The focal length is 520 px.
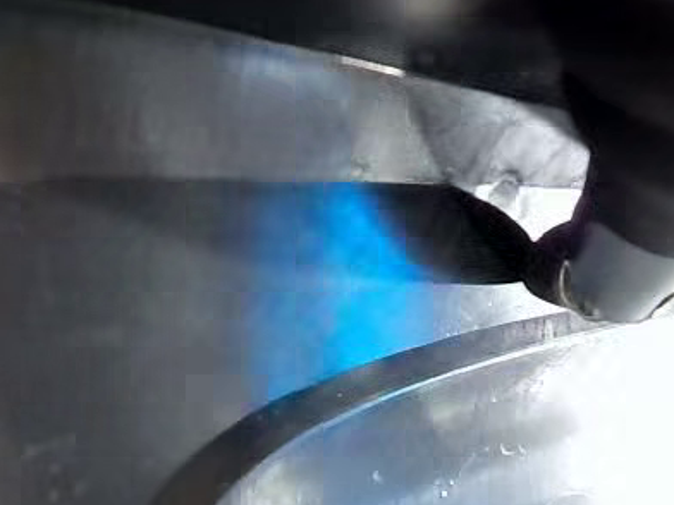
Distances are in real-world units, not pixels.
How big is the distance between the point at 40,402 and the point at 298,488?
52 millimetres

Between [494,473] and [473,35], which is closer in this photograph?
[473,35]

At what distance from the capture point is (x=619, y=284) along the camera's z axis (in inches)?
3.36

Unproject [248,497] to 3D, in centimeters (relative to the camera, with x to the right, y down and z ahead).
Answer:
(-1.8, 5.1, 11.0)

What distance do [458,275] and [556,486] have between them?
2.74 inches

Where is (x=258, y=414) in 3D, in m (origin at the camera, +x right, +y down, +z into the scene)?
(-0.016, 0.035, 0.113)

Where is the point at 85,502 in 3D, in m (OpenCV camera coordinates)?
(-0.047, 0.047, 0.104)

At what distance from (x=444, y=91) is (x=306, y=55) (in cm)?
3.0

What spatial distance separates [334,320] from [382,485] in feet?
0.135

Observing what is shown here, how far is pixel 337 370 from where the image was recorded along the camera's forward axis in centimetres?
11.7

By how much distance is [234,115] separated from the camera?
4.40 inches

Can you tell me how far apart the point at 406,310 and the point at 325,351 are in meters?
0.020

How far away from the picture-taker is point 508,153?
0.117m

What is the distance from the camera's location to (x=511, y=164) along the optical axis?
0.384 feet

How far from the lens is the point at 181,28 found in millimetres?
109

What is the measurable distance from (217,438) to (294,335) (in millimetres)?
26

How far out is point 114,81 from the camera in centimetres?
10.6

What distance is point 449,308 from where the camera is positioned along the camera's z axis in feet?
0.388

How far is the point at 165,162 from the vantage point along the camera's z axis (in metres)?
0.109
